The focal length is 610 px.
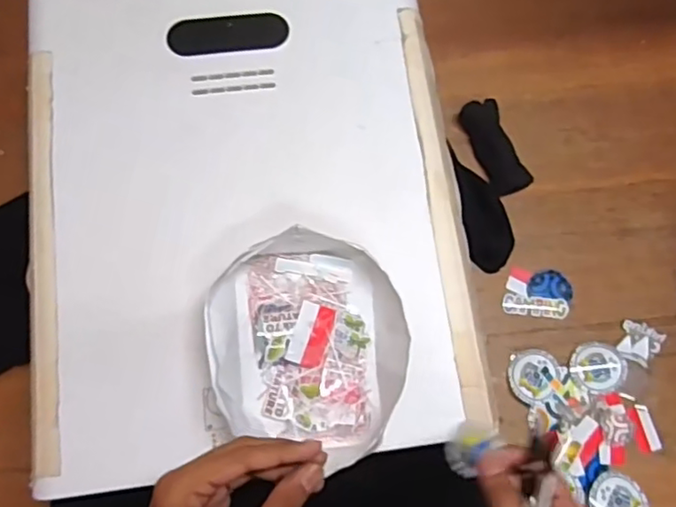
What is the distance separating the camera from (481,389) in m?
0.547

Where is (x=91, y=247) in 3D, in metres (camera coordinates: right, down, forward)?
(-0.226, -0.005, 0.564)

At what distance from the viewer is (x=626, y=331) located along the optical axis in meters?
0.732

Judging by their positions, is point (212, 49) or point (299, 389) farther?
point (212, 49)

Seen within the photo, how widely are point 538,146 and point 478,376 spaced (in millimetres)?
371

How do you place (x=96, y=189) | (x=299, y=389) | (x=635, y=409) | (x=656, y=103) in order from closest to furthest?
(x=299, y=389), (x=96, y=189), (x=635, y=409), (x=656, y=103)

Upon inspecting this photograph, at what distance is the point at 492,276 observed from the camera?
746 mm

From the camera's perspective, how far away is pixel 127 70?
2.011 ft

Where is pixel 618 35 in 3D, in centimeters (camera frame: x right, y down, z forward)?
(38.7, -30.0, 84.7)

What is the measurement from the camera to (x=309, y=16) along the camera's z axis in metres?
0.632

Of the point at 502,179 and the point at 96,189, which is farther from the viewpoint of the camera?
the point at 502,179

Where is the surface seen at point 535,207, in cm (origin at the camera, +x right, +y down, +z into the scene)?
(24.7, -5.7, 76.7)

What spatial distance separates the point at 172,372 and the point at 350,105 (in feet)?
1.006

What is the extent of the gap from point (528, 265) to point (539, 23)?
35.2cm

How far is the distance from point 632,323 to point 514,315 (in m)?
0.139

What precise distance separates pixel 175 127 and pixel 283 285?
0.196 m

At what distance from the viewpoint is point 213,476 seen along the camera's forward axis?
1.209 feet

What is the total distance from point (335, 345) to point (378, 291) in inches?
2.50

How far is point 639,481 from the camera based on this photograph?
2.226 ft

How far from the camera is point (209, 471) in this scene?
369mm

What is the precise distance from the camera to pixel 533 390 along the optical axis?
701 millimetres

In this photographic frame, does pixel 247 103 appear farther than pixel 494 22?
No

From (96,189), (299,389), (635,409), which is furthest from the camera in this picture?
(635,409)
